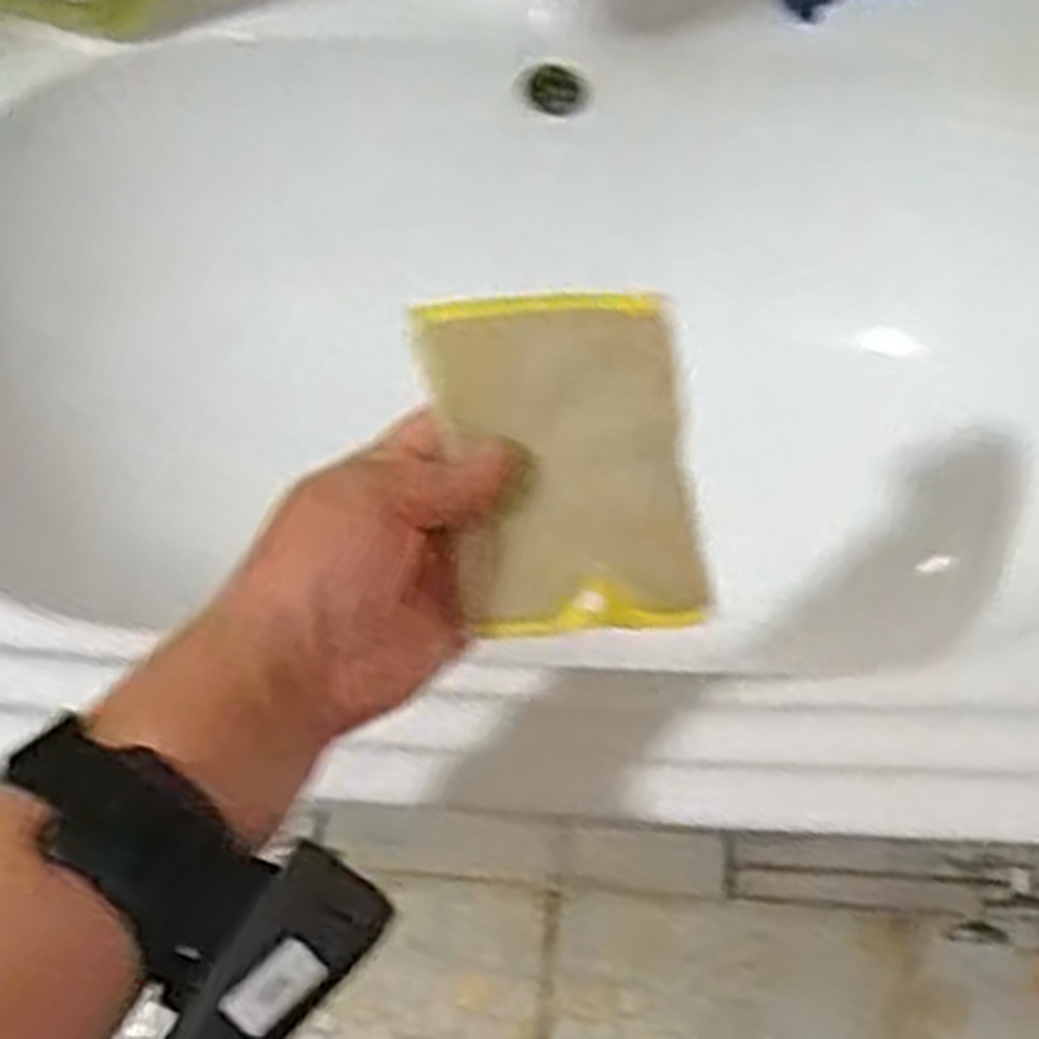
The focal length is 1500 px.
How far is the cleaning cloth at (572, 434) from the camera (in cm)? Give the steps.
Endpoints: (539, 295), (589, 631)
Actual size ≈ 10.9 cm
Size in the image = √((589 − 539)² + (631 − 295)²) = 340 px
Depth = focal length × actual size ÷ size in the image = 1500 × 10.9 ÷ 340 = 48.1 cm
